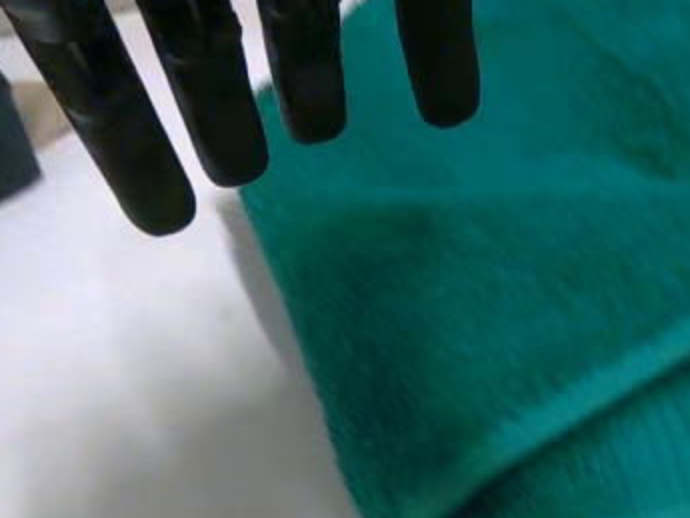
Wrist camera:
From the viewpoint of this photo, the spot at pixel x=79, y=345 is 256 mm away.
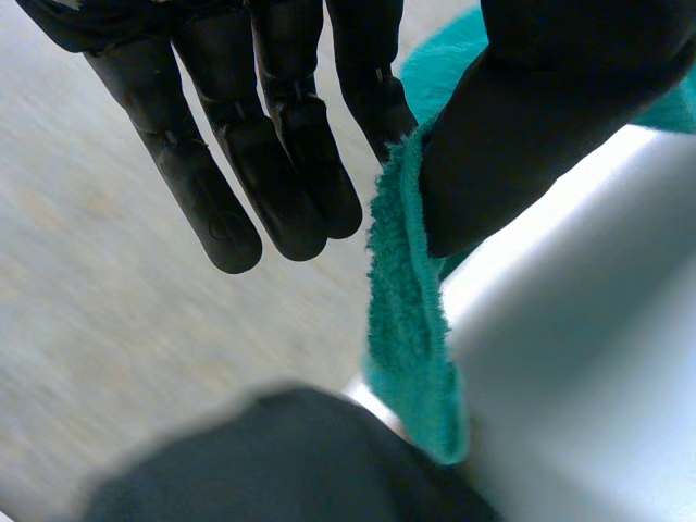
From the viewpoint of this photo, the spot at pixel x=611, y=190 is 452 mm away.
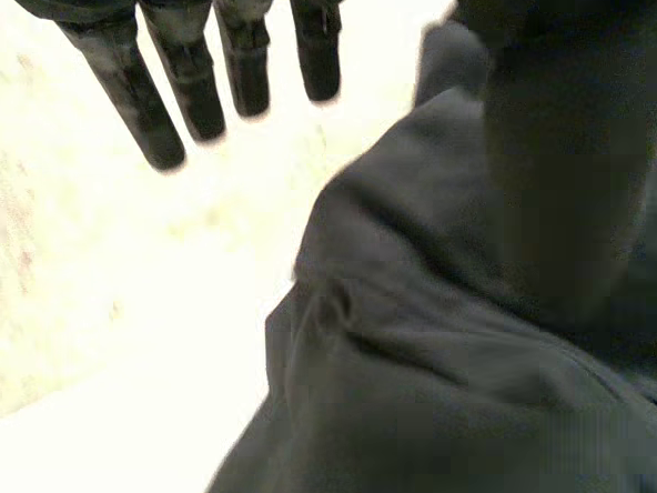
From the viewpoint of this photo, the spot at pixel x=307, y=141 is 875 mm away.
